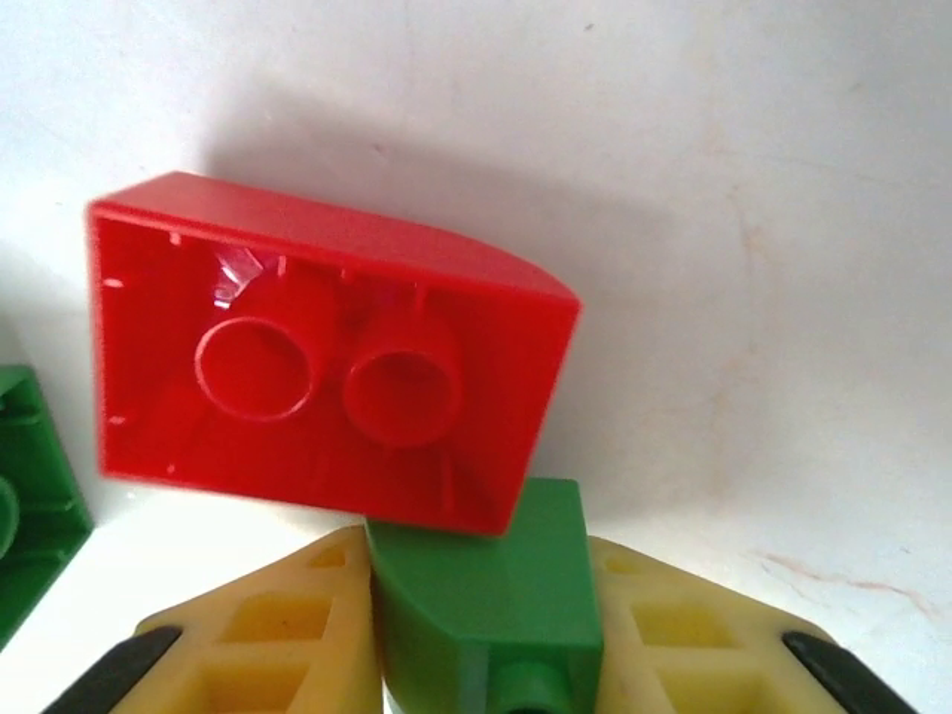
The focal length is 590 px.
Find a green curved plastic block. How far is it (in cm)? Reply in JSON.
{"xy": [45, 519], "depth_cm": 8.9}
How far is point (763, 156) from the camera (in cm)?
7.7
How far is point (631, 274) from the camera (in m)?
0.084
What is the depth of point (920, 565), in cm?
11.4
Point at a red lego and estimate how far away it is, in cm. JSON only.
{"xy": [299, 350], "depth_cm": 6.4}
